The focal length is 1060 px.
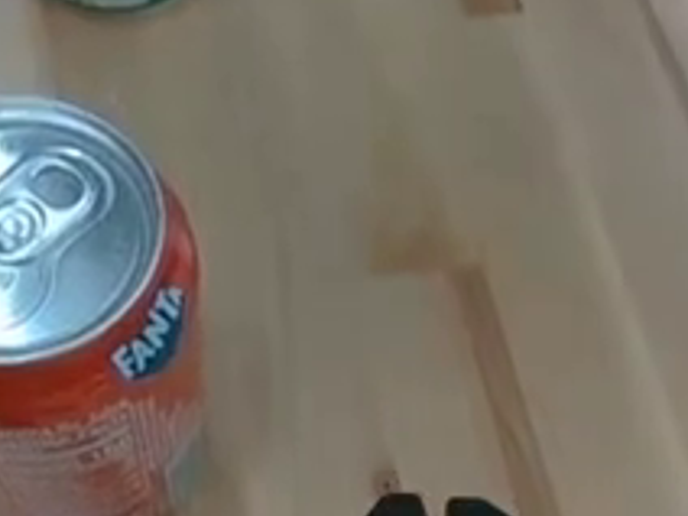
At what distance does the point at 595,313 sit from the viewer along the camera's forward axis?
0.333 metres

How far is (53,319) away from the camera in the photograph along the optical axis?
18.4cm

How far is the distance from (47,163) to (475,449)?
6.36 inches

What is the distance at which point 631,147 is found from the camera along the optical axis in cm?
36.6

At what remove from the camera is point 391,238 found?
33.9 cm

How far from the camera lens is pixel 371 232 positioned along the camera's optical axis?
0.339m

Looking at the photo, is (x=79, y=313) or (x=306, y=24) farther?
(x=306, y=24)

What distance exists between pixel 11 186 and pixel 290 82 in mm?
179

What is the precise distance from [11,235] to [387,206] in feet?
0.558

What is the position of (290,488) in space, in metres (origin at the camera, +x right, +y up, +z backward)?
(-0.015, -0.066, -0.295)

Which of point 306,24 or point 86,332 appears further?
point 306,24

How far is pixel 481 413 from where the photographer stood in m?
0.313

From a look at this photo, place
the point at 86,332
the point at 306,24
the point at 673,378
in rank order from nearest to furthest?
1. the point at 86,332
2. the point at 673,378
3. the point at 306,24

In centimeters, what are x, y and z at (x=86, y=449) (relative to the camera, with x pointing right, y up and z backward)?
(-5.0, -3.8, -20.5)

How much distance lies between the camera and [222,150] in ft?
1.139

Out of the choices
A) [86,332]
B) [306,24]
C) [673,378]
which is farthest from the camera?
[306,24]

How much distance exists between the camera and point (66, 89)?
352 mm

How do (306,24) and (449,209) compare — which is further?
(306,24)

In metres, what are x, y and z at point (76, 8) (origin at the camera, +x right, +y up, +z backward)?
(-0.090, 0.083, -0.368)

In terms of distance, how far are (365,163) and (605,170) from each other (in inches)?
3.21

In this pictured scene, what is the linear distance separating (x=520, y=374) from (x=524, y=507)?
1.65 inches

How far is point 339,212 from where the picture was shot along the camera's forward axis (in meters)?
0.341

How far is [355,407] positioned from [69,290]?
138 mm
